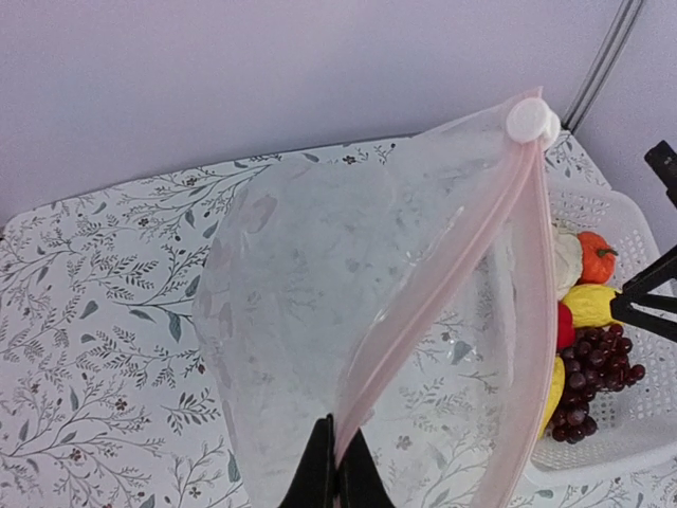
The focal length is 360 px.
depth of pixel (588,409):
30.6 cm
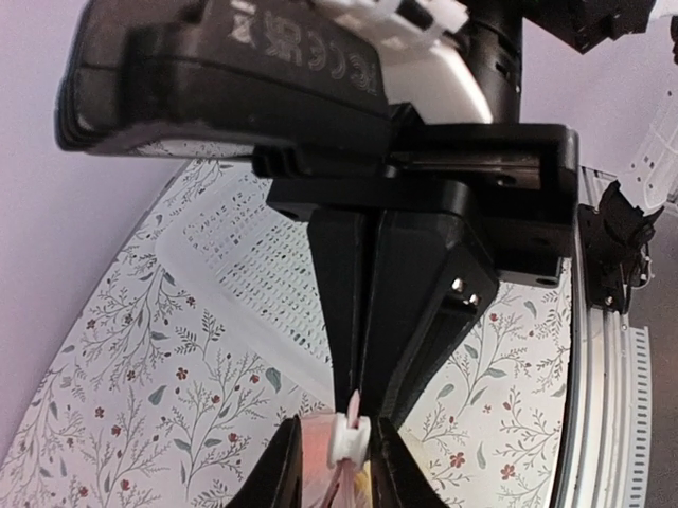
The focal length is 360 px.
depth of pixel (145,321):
46.6 cm
